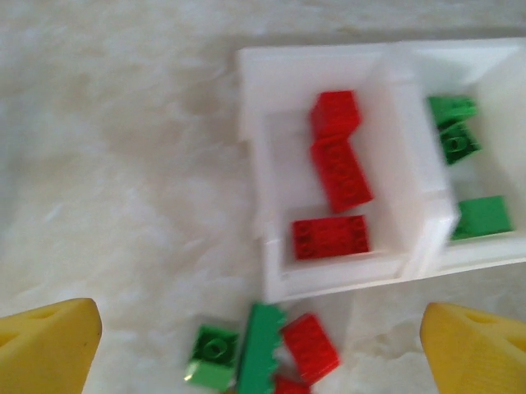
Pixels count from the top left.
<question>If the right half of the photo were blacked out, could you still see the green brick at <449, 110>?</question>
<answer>no</answer>
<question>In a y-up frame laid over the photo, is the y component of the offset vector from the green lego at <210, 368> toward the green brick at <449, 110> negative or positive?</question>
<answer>positive</answer>
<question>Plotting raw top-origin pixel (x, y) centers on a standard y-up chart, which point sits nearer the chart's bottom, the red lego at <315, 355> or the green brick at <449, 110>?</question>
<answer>the green brick</answer>
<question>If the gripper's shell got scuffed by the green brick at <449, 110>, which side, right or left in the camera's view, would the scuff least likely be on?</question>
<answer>left</answer>
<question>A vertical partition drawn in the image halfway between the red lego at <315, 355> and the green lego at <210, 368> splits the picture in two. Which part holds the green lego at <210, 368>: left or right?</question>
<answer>left</answer>
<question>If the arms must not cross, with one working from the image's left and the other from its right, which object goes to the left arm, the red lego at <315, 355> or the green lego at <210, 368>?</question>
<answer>the green lego</answer>
